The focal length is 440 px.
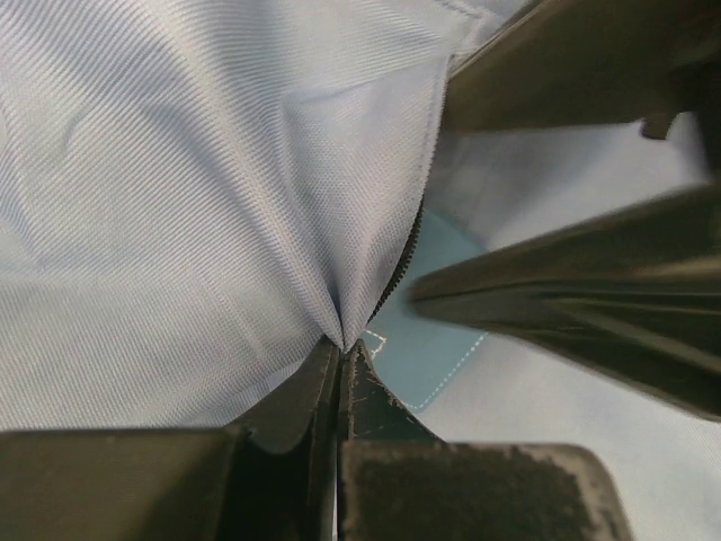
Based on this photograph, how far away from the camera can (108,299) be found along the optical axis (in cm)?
14.4

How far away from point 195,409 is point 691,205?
15.0 centimetres

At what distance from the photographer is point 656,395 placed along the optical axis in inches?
3.91

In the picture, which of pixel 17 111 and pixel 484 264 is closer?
pixel 484 264

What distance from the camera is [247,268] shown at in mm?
138

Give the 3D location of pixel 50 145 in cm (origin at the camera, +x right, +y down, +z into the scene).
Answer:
(-9.5, -3.8, 12.9)

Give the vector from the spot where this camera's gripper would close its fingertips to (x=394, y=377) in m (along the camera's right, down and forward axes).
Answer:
(0.020, 0.019, 0.037)

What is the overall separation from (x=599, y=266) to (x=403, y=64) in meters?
0.10

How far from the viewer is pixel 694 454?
206 millimetres

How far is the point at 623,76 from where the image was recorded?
0.392 ft

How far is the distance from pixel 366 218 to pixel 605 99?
78 mm

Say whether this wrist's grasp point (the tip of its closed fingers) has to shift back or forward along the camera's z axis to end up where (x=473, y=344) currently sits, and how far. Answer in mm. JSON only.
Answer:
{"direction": "forward", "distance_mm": 40}

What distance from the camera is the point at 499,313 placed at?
0.10m

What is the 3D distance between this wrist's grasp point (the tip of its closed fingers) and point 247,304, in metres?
0.04

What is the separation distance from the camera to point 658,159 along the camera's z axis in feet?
0.63

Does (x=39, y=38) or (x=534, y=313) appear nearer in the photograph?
(x=534, y=313)

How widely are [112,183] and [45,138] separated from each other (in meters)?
0.02

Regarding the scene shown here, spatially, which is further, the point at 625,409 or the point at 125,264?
the point at 625,409

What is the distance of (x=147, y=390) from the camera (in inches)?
5.77

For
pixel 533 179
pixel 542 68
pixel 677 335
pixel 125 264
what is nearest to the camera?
pixel 677 335

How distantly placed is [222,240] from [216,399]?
0.06 metres

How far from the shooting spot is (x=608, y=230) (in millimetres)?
77

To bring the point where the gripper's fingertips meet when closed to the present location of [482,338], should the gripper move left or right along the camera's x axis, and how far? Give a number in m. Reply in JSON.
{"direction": "right", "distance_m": 0.060}

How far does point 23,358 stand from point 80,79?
9.3 centimetres

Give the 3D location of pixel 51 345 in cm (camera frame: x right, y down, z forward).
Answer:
(-10.6, 2.4, 14.5)

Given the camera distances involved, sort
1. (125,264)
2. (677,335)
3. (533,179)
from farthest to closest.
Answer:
(533,179)
(125,264)
(677,335)

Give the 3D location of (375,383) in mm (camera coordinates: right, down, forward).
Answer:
(2, 25, 101)
